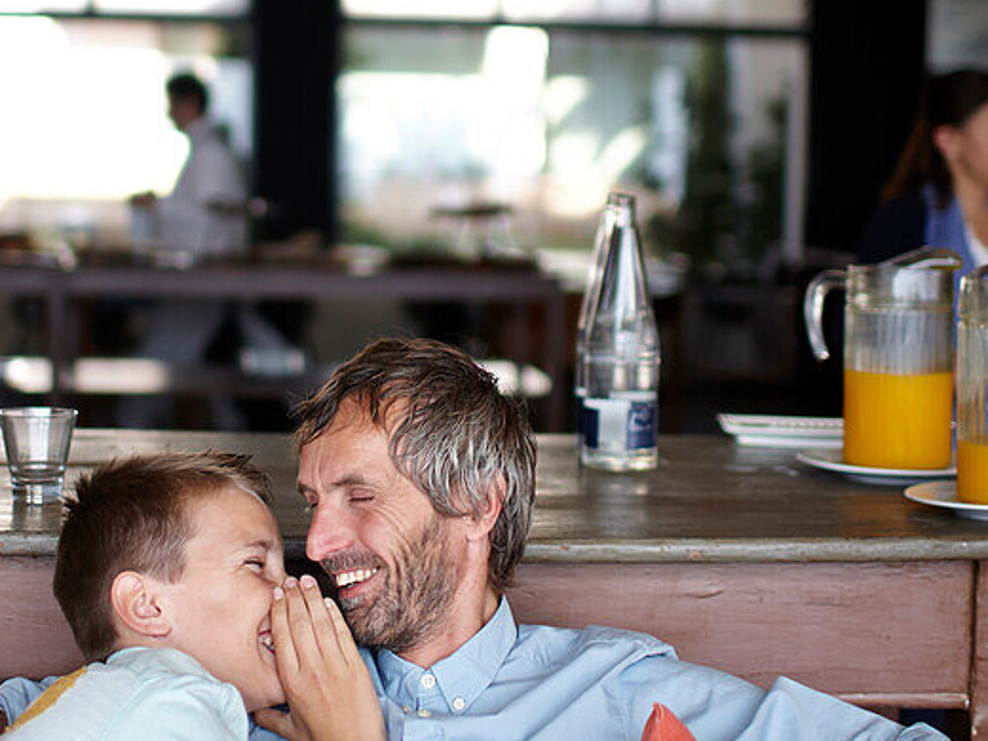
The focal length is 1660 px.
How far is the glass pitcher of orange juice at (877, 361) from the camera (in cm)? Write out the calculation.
Opposite edges: (917, 250), (917, 471)
True size ~ 27.7 cm
Size in pixels = 471 - 250 = 221 px
Depth = focal length * true size / size in pixels = 1660 * 27.7 / 221 = 208.1 cm
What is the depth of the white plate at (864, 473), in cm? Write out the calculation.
Opposite edges: (795, 457), (954, 479)
True size ~ 20.2 cm
Size in pixels = sqrt((954 - 795)**2 + (479 - 457)**2) = 161 px
Depth = focal length * true size / size in pixels = 1660 * 20.2 / 161 = 208.3 cm
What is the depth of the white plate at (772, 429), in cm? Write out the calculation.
Opposite edges: (717, 425), (843, 429)
True size ~ 18.5 cm
Size in pixels = sqrt((843 - 717)**2 + (429 - 425)**2) = 126 px
Depth = focal length * true size / size in pixels = 1660 * 18.5 / 126 = 243.7 cm
